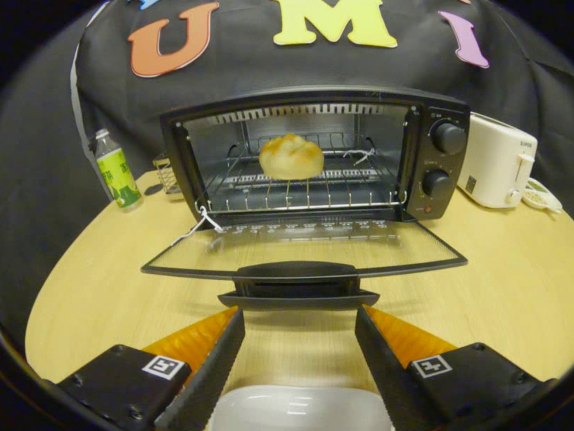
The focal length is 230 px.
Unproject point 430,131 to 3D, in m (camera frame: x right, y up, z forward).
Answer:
(0.146, 0.103, 0.189)

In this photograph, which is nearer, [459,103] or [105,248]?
[459,103]

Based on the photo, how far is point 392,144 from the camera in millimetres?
255

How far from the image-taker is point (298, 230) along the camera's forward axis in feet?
0.971

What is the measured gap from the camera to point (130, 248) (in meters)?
0.314

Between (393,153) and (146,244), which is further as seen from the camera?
(146,244)

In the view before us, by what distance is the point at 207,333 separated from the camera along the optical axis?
0.344 feet

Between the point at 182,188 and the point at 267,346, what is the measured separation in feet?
0.717

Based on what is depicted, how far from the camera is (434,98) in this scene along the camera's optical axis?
0.165 meters

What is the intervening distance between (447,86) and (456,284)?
2.161ft

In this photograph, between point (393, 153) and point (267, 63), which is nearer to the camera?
point (393, 153)

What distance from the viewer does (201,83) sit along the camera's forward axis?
491 millimetres

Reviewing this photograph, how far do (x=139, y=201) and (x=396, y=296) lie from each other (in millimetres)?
508

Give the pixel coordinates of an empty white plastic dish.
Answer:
(300, 426)

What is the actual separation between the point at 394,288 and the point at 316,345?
105 millimetres

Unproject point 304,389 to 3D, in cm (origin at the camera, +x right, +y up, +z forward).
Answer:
(1.1, -15.0, 12.5)

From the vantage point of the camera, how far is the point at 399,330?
0.095 metres

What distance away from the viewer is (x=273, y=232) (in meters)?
0.311
